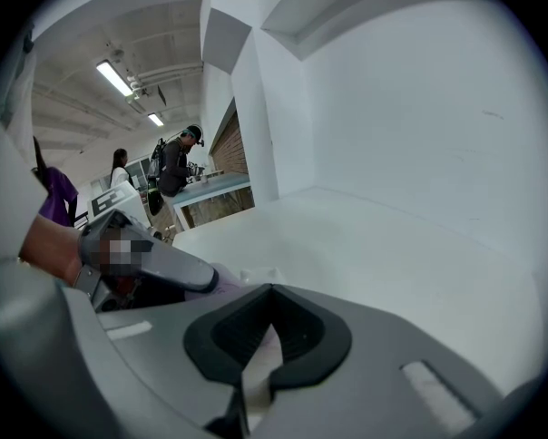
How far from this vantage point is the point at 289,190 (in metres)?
0.55

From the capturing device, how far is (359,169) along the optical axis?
0.39 meters

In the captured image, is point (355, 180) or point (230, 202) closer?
point (355, 180)

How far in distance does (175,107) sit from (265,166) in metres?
4.87

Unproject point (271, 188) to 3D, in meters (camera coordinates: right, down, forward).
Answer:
(-0.010, -0.135, 0.580)

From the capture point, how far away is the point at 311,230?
0.31 metres

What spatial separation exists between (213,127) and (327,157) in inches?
85.35

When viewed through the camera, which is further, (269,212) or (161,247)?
(269,212)

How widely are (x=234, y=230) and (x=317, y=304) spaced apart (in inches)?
12.65

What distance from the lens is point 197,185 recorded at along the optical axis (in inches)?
56.99

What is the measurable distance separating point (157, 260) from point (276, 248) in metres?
0.22

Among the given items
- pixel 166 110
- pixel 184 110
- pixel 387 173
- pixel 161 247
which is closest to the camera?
pixel 161 247

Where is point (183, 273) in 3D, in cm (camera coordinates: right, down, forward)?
(-6.9, 4.1, 8.9)

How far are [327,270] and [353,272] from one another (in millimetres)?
41

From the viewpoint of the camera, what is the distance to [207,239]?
342 millimetres

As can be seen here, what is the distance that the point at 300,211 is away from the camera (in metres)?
0.40

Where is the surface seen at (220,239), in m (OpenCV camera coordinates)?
(-0.140, 0.051, 0.340)

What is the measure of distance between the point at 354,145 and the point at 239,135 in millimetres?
1365

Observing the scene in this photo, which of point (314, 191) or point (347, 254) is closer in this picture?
point (347, 254)

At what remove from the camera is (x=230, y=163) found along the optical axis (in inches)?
83.98

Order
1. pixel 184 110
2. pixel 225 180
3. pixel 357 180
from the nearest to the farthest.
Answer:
pixel 357 180 → pixel 225 180 → pixel 184 110

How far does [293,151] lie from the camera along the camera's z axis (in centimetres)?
49.7

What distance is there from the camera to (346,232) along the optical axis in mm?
282
